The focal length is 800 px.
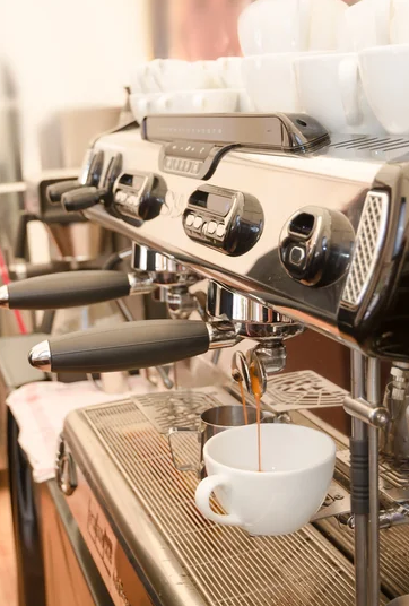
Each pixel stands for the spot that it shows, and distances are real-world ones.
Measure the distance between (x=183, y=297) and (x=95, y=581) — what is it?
13.6 inches

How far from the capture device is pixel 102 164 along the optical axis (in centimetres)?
111

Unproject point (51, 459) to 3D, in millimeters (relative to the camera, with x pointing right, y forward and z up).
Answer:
(-229, 1198, -234)

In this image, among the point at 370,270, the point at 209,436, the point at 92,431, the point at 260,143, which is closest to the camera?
the point at 370,270

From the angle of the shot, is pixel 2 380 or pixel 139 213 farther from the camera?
pixel 2 380

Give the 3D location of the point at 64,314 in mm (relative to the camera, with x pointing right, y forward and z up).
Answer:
(-290, 1664, -25)

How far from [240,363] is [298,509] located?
0.52 ft

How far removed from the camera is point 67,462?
1031 millimetres

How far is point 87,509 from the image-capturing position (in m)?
0.93

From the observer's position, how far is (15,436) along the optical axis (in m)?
1.40

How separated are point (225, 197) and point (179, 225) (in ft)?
0.47

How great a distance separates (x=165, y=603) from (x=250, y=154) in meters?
0.37

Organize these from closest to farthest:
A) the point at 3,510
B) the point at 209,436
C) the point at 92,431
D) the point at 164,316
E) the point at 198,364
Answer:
the point at 209,436 → the point at 92,431 → the point at 198,364 → the point at 164,316 → the point at 3,510

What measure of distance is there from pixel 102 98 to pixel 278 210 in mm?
2126

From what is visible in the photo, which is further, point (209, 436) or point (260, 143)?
point (209, 436)

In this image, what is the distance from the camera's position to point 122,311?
1.60 m

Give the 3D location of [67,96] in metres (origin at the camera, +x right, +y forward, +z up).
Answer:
(-0.44, 2.55, 0.66)

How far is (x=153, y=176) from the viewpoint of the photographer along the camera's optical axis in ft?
2.78

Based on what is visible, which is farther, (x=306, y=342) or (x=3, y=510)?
(x=3, y=510)

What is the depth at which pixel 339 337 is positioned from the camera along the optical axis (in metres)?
0.45

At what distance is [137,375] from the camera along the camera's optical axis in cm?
165

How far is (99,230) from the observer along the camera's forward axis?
1.83 meters

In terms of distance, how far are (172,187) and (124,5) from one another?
5.85 ft
